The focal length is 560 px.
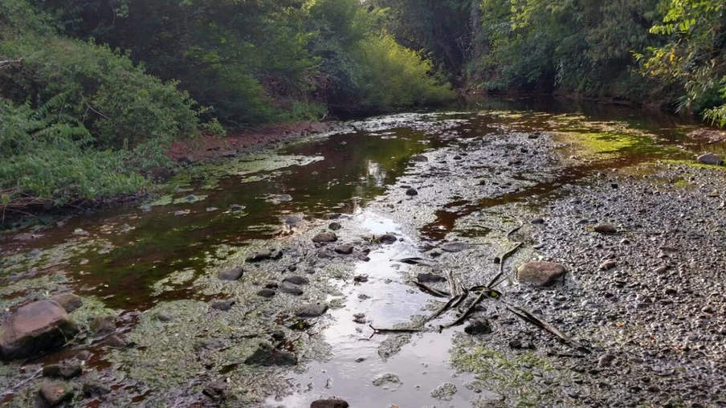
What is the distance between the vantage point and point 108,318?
367 centimetres

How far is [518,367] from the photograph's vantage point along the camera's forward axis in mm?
2918

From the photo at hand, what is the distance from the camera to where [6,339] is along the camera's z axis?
3229 millimetres

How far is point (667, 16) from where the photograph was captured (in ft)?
23.3

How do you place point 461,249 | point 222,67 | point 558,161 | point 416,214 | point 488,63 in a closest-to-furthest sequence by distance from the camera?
point 461,249 < point 416,214 < point 558,161 < point 222,67 < point 488,63

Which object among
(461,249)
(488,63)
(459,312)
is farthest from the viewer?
(488,63)

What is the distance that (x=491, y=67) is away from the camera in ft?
101

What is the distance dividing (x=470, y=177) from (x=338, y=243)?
336 cm

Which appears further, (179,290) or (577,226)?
(577,226)

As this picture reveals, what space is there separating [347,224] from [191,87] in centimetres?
801

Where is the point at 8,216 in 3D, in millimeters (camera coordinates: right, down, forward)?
(-3944, 138, 6230)

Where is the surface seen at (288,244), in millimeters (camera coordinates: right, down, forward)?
(-684, 374, 5160)

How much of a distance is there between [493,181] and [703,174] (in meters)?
2.51

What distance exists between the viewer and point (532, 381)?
2.78m

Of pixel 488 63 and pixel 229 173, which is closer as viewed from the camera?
pixel 229 173

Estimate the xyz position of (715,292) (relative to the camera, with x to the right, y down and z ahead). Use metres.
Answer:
(2.21, 0.56, 3.51)

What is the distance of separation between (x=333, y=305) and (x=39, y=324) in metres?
1.79

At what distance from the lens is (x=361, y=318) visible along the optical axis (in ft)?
11.9

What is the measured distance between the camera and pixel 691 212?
530cm

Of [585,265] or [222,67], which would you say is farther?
[222,67]

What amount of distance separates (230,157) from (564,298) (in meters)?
8.25

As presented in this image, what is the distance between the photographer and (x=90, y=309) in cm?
390

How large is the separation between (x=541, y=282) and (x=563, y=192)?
3.08 m
